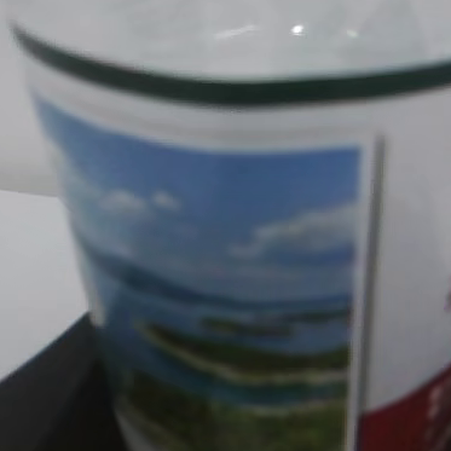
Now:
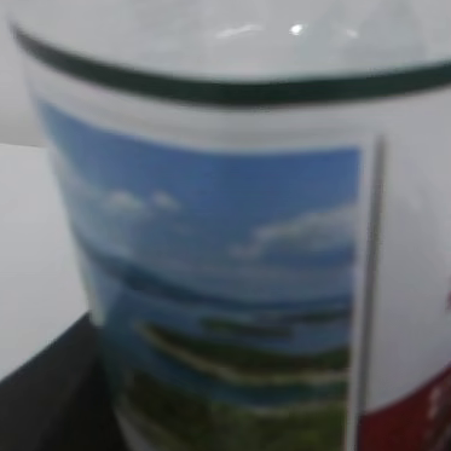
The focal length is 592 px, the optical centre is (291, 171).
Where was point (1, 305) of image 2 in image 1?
hidden
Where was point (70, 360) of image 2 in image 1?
on the gripper
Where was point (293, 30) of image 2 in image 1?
moved
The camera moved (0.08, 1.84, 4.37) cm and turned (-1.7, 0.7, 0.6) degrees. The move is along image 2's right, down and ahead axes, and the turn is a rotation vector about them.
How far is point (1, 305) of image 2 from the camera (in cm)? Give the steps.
In image 1: hidden, so can't triangulate
Estimated depth ~ 19.7 cm
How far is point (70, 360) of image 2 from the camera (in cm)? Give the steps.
In image 1: it moves with the camera, so can't triangulate
Estimated depth ~ 8.4 cm
